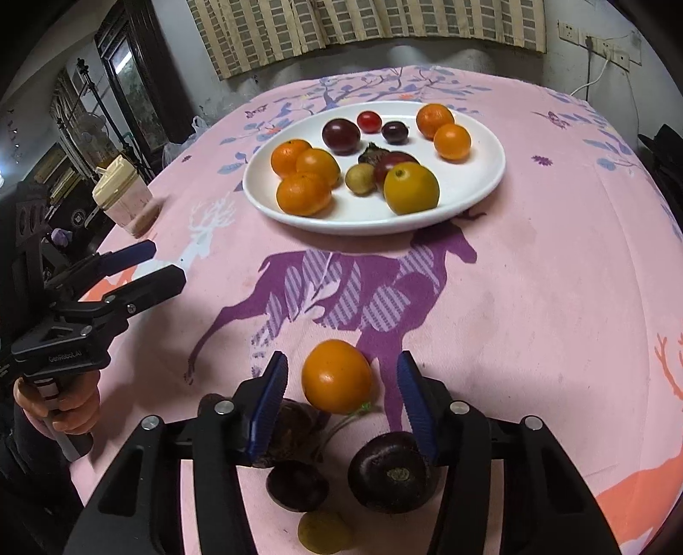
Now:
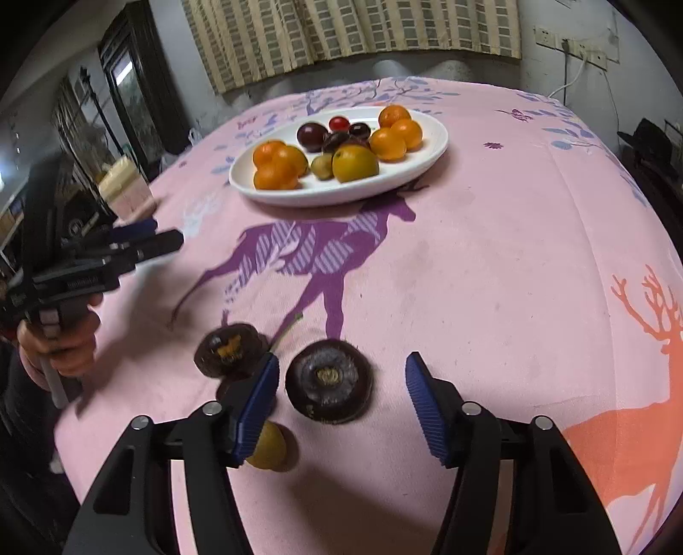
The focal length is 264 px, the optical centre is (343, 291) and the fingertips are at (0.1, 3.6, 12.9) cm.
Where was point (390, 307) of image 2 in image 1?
[457, 382]
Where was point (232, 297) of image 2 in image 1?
[262, 352]
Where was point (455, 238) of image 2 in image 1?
[521, 290]
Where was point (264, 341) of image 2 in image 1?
[310, 415]
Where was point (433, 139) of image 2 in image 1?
[481, 149]
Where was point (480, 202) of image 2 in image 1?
[543, 240]
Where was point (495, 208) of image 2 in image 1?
[557, 250]
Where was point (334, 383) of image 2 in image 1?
[404, 481]
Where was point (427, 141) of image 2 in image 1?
[475, 151]
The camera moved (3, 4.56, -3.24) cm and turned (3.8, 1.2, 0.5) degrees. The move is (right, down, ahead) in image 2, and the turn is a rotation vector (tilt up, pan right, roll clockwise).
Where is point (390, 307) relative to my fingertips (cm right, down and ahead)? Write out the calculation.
Match in image 1: (457, 382)
Lens distortion: too large to triangulate
Estimated depth ≈ 15.5 cm
Right of the camera = (x - centre x) × depth / focal length = (390 - 343) × 15.5 / 264 = 2.8 cm
Down from the camera = (y - centre y) × depth / focal length = (307 - 291) × 15.5 / 264 = 0.9 cm
Offset = (right, down, depth) - fingertips = (2.8, 0.9, 15.5) - (0.1, 3.6, 12.9) = (2.7, -2.7, 2.6) cm
If I closed now, would that point be between the fingertips? no
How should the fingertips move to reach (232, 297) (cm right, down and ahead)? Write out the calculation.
Match in image 1: (262, 352)
Lens distortion: small
Without the rotation = (262, 352) rotated by (-3.8, -1.2, -0.5) degrees = (255, 372)
Disparity in y = 372 - 297 = 75 px
Pixels from centre = 372 - 291 = 81 px
Depth = (focal length × move down - pixels from centre × move ahead) / disparity = (264 × 4.56 - 81 × (-3.24)) / 75 = (1203.84 - (-262.44)) / 75 = 1466.28 / 75 = 19.6 cm
Right of the camera ≈ -8.7 cm
Down from the camera ≈ 0.5 cm
Offset = (right, down, depth) - fingertips = (-8.7, 0.5, 19.6) - (0.1, 3.6, 12.9) = (-8.8, -3.1, 6.7) cm
If I closed now, would that point be between the fingertips? no
